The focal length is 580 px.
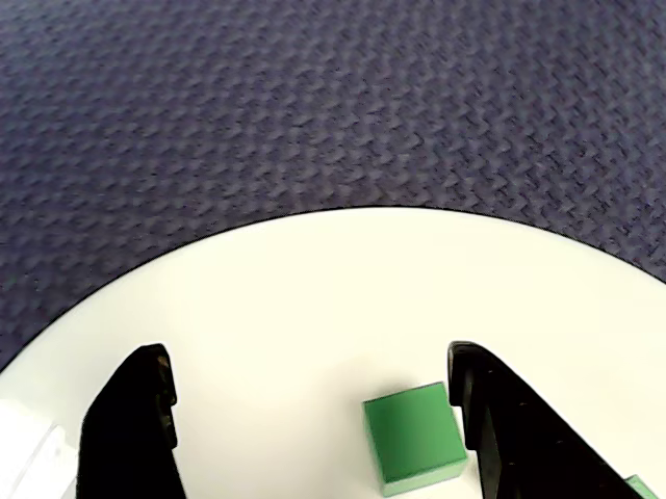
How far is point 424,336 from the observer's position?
162 mm

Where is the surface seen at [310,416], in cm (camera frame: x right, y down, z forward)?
(-1.8, 4.7, 15.1)

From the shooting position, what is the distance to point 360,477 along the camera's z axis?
14.4cm

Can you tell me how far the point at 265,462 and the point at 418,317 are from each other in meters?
0.061

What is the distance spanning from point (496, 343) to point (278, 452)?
0.070m

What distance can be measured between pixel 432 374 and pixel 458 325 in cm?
1.6

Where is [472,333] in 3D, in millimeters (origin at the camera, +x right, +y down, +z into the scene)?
(28, 25, 162)

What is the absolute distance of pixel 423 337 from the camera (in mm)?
162

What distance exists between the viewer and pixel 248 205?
17.7 centimetres

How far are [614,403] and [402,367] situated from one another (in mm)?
65

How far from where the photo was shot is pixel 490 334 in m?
0.162

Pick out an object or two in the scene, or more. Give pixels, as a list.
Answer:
- white plate [365, 291]

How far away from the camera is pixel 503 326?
0.535ft

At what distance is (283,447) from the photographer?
0.481ft

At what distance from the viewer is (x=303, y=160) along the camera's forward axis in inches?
7.36
